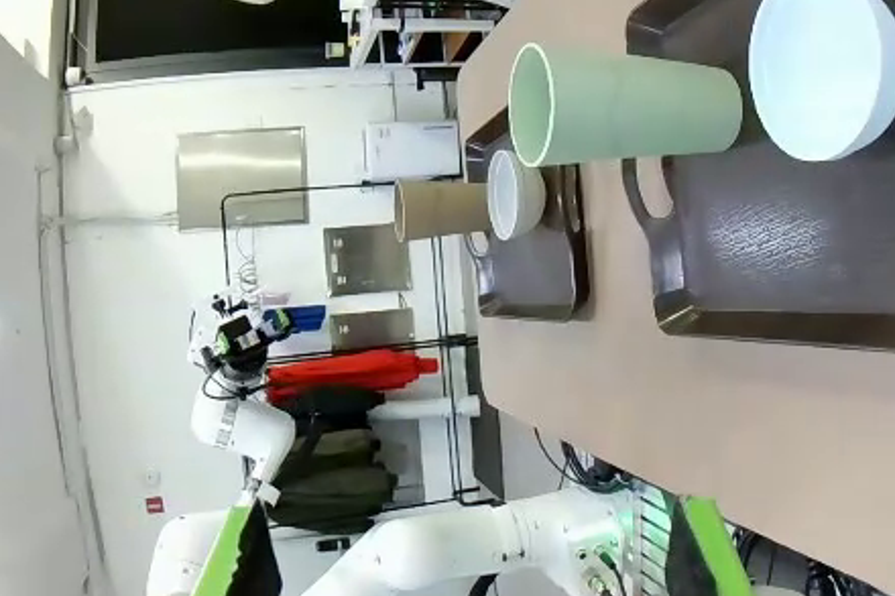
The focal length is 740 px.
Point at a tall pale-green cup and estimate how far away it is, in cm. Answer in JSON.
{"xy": [584, 106], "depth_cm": 46.2}
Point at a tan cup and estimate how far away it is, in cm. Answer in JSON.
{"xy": [428, 208], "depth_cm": 99.6}
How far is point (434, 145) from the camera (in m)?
5.313
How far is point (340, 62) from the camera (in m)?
5.236
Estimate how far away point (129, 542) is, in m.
4.702
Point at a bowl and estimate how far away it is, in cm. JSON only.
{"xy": [828, 57], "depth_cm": 35.4}
